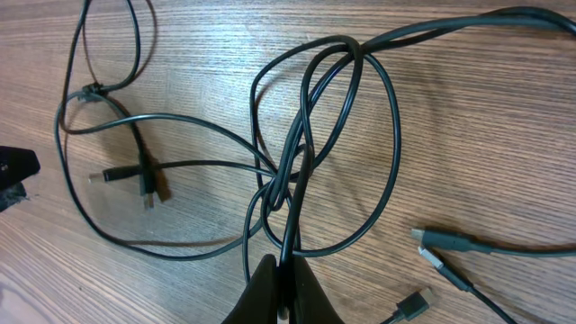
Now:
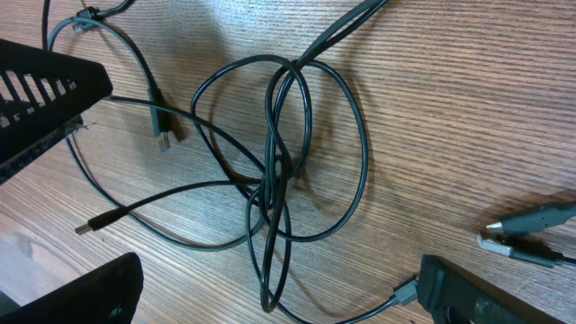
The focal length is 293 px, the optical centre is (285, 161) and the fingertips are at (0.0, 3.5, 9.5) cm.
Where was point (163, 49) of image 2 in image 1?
[155, 122]
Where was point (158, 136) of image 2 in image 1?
[144, 195]
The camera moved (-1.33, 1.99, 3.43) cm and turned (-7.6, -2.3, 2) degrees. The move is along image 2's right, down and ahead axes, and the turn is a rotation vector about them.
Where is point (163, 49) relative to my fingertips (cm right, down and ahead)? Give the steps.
Same point in image 1: (155, 122)
Lens distortion: small
Without the rotation = (155, 122) rotated by (7.6, 2.3, -2) degrees = (164, 87)
Disparity in y = 87 − 49 = 38 px
Pixels from centre = 87 − 161 = -74 px
Depth = (focal length × move down − pixels from centre × move ahead) ÷ disparity = (293 × 1.99 − (-74) × 3.43) ÷ 38 = (583.07 − (-253.82)) ÷ 38 = 836.89 ÷ 38 = 22.0 cm
Right of the camera = (x − centre x) × depth ÷ focal length = (163 − 285) × 22.0 ÷ 293 = -9.2 cm
Down from the camera = (y − centre y) × depth ÷ focal length = (49 − 161) × 22.0 ÷ 293 = -8.4 cm
Offset = (right, down, depth) − fingertips = (-9.2, -8.4, 22.0) − (0.0, 3.5, 9.5) = (-9.2, -11.9, 12.5) cm
Between the fingers? no
